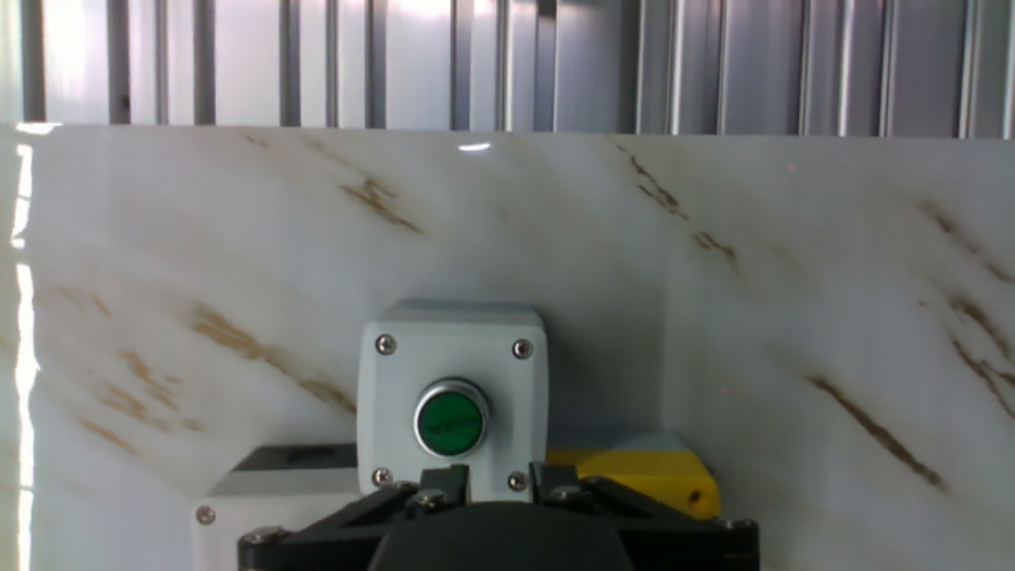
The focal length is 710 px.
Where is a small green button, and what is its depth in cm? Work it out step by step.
Location: (449, 419)
Edges: (419, 424), (482, 424)
Size in the image = 482 − 419 = 63 px
Physical size ≈ 2.3 cm
Depth = focal length × physical size / size in the image = 710 × 2.3 / 63 = 25.9 cm
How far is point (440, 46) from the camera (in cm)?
33.6
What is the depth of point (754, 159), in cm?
34.0
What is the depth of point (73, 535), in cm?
34.9
